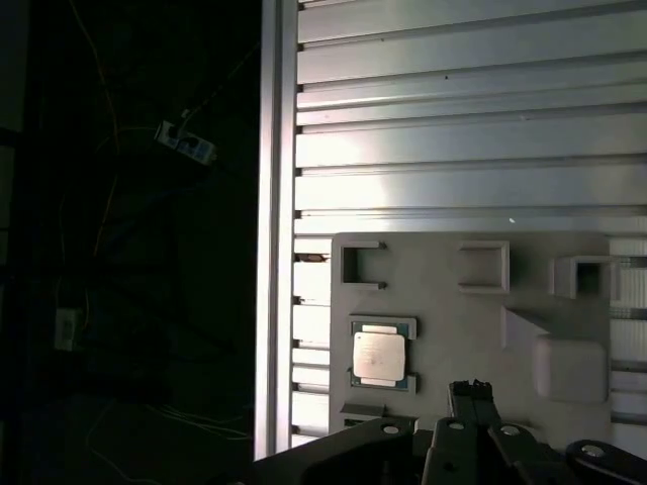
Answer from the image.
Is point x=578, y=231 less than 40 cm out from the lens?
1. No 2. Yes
2.

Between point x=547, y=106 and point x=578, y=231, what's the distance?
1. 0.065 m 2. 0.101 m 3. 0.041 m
2.

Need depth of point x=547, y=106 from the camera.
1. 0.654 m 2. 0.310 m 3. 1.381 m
2.

